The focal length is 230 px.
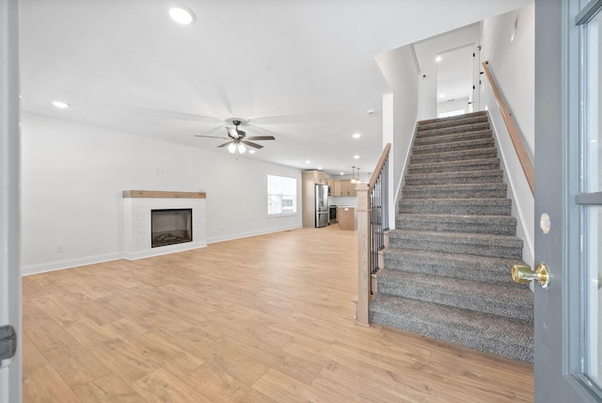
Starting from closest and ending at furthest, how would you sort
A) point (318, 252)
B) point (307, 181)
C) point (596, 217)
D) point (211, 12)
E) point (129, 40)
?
point (596, 217)
point (211, 12)
point (129, 40)
point (318, 252)
point (307, 181)

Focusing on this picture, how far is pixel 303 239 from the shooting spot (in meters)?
6.53

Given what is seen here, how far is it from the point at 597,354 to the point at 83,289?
4.16 meters

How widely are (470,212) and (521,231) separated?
55 cm

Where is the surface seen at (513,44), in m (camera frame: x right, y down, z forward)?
(2.14, -1.58, 2.35)

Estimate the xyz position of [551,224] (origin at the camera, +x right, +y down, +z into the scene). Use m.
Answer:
(0.62, 0.06, 0.58)

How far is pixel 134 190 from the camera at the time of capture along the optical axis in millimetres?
4426

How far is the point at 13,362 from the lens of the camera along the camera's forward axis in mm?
399

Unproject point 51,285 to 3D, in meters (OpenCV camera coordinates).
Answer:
(-3.24, 1.09, 3.02)

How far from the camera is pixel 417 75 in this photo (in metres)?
4.38

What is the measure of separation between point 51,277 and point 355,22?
195 inches

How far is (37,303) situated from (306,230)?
267 inches

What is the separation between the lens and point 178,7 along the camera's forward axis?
1.58 meters

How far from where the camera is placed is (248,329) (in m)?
1.99

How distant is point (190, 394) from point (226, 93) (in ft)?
9.60

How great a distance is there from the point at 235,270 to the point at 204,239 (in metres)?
2.43

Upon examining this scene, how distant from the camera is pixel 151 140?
488 centimetres

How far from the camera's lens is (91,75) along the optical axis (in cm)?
246

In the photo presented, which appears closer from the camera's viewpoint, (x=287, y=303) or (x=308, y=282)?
(x=287, y=303)

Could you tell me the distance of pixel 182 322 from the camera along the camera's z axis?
2100mm

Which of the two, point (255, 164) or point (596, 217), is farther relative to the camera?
point (255, 164)

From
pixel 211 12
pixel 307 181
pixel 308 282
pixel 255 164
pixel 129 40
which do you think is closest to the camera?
pixel 211 12
